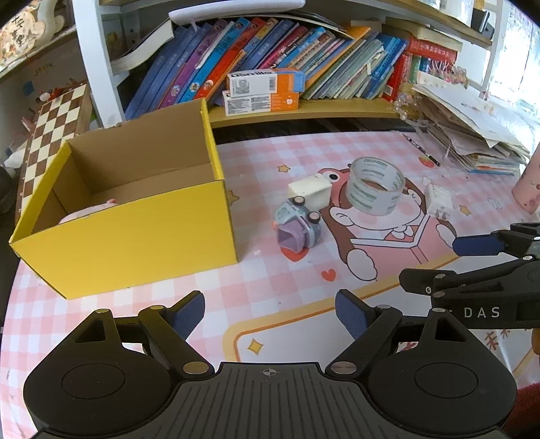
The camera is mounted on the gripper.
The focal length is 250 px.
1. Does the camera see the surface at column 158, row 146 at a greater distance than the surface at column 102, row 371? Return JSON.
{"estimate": true}
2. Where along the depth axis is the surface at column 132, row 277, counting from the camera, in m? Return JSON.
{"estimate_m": 0.241}
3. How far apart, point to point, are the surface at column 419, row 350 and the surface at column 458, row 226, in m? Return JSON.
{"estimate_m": 0.363}
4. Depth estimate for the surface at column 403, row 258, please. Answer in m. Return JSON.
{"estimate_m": 0.283}
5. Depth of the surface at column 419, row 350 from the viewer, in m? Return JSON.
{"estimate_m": 0.060}
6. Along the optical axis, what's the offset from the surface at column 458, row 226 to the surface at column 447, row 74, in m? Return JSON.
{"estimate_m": 0.139}
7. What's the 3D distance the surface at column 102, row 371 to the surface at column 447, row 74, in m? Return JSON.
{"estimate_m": 0.818}
